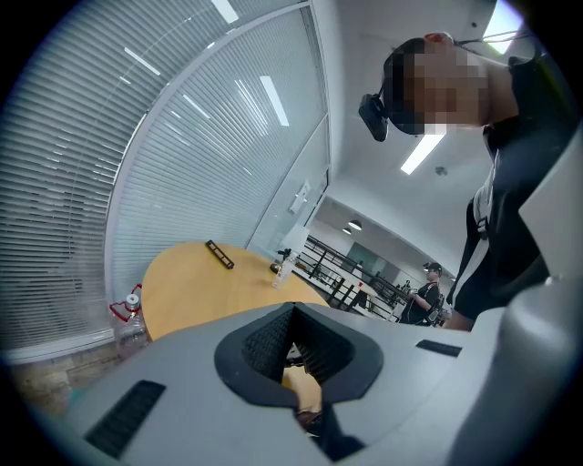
How much further away from here is point (x=314, y=230) than point (x=252, y=243)? No need to be exact.
The distance from the camera to point (x=314, y=230) exceeds that to point (x=252, y=243) by 390 centimeters.
Compare the depth of point (x=259, y=239) and point (x=373, y=215); which is closer to the camera?
Comparing point (x=259, y=239) with point (x=373, y=215), the nearer to the camera is point (x=259, y=239).
Which has the lower depth value, point (x=298, y=217) or the small black bar @ (x=219, y=254)?
Checking point (x=298, y=217) against the small black bar @ (x=219, y=254), the one with less depth is the small black bar @ (x=219, y=254).
Give me the depth of point (x=228, y=122). No need to be exact.
Along the camera's viewing axis, point (x=228, y=122) is 54 centimeters out.
Calculate the distance from point (x=298, y=217) to the small black bar @ (x=219, y=254). No need to be exact.
distance from point (x=298, y=217) to the small black bar @ (x=219, y=254) is roughly 173 centimeters
